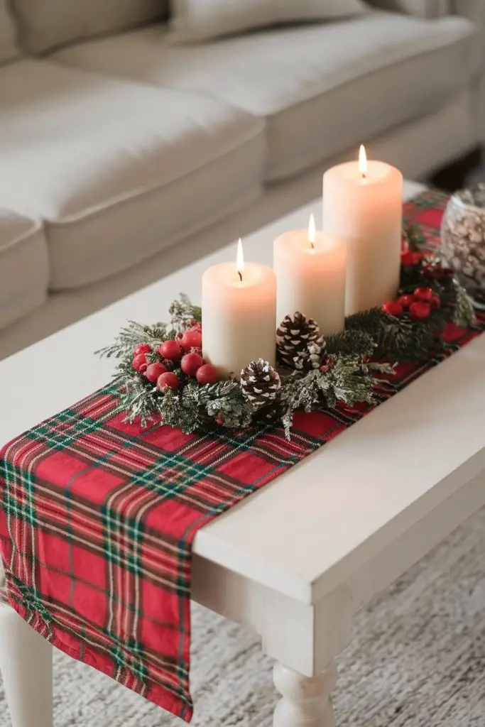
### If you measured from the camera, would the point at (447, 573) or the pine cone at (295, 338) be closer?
the pine cone at (295, 338)

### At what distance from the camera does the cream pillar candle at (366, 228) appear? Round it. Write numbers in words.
one hundred forty-nine centimetres

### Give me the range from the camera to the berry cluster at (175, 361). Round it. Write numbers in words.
one hundred forty-two centimetres

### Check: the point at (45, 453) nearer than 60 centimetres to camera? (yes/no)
no

